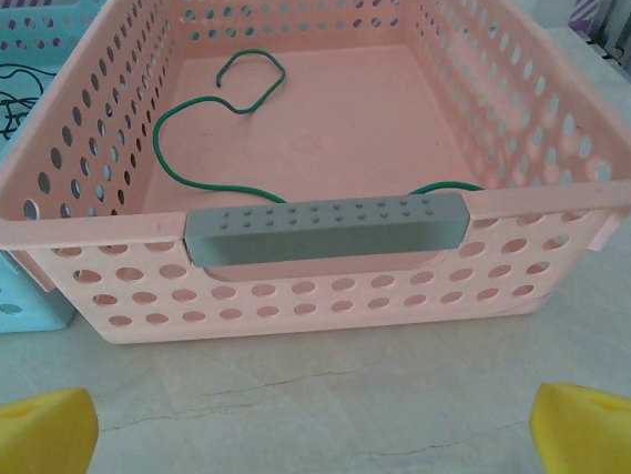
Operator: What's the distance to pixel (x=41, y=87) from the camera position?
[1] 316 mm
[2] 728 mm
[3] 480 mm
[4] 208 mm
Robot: 1
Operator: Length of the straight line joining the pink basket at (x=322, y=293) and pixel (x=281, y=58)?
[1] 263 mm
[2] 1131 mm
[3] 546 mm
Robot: 1
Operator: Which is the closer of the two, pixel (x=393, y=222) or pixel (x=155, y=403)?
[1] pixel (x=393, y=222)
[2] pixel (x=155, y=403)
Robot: 1
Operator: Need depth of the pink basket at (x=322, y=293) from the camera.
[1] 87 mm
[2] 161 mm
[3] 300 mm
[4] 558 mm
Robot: 2
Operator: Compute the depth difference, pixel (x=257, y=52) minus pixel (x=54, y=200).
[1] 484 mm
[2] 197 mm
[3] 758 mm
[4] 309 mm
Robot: 2
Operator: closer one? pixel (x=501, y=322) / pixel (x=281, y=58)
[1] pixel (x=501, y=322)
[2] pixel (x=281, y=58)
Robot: 1
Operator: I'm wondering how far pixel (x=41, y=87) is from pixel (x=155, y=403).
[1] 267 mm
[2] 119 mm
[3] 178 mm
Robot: 1
